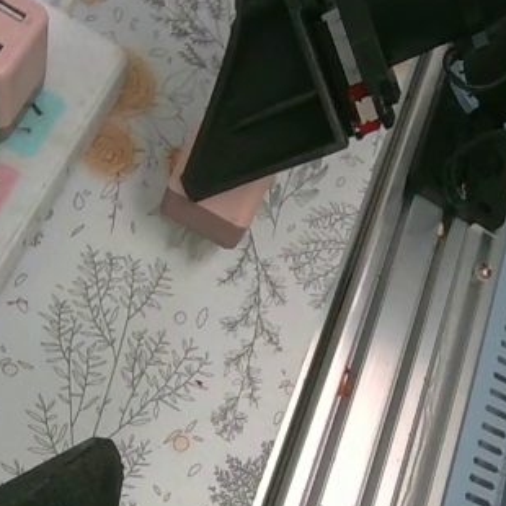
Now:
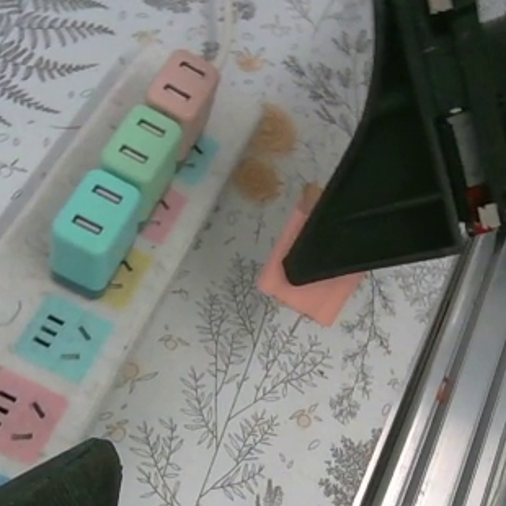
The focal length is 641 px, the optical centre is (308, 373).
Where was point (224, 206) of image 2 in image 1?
[68, 185]
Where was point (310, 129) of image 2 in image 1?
[175, 78]
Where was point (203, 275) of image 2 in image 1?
[46, 277]
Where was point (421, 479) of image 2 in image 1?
[321, 492]
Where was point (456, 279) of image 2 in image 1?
[356, 253]
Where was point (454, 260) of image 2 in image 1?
[354, 229]
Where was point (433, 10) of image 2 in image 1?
out of view
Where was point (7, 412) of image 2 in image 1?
out of view
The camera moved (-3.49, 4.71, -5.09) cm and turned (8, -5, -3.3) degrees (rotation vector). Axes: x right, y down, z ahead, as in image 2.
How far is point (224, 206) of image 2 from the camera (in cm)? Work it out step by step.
Match in image 1: (68, 185)
Lens distortion: small
Corrected for the turn = (68, 185) rotated by (-8, 5, 3.3) degrees = (144, 272)
Disparity in x = 144 - 224 = -80 px
Pixels from centre = 144 - 308 = -164 px
Depth = (focal length * move right - pixels from centre * move ahead) / disparity = (641 * (-3.49) - (-164) * (-5.09)) / (-80) = (-2237.09 - 834.76) / (-80) = -3071.85 / (-80) = 38.4 cm
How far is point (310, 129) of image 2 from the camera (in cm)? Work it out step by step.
Match in image 1: (175, 78)
Lens distortion: small
Corrected for the turn = (175, 78) rotated by (-8, 5, 3.3) degrees = (251, 178)
Disparity in x = 251 - 310 = -59 px
Pixels from centre = 251 - 308 = -57 px
Depth = (focal length * move right - pixels from centre * move ahead) / disparity = (641 * (-3.49) - (-57) * (-5.09)) / (-59) = (-2237.09 - 290.13) / (-59) = -2527.22 / (-59) = 42.8 cm
